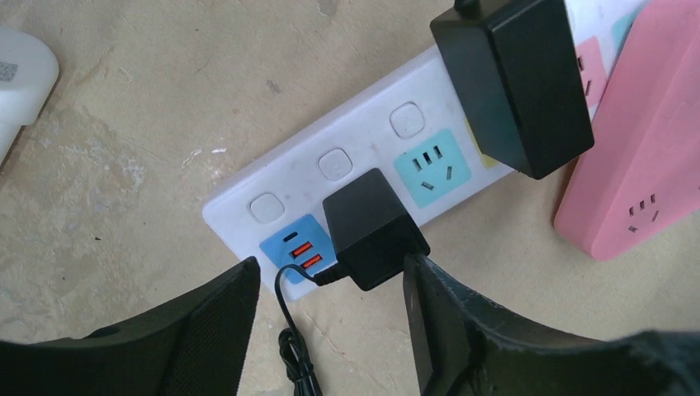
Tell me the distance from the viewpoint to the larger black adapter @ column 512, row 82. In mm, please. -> approximately 132mm
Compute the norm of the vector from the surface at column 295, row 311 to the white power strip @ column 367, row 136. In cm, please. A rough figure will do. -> approximately 13cm
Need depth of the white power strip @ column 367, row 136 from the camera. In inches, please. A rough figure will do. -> approximately 7in
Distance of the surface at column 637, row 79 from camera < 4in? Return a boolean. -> false
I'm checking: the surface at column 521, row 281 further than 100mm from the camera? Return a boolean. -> true
